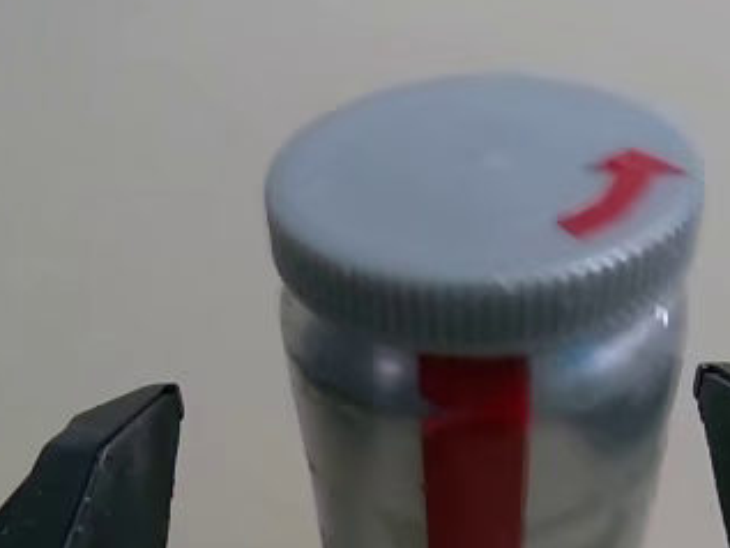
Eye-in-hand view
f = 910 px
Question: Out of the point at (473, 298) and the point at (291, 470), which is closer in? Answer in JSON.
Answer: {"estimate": "point at (473, 298)"}

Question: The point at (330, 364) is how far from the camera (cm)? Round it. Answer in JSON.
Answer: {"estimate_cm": 9}

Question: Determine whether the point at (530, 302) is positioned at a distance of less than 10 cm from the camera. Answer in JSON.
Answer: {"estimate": true}

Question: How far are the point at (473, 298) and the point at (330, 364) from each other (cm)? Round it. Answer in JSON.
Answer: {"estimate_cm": 2}

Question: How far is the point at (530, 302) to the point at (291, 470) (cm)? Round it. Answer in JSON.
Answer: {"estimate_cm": 14}

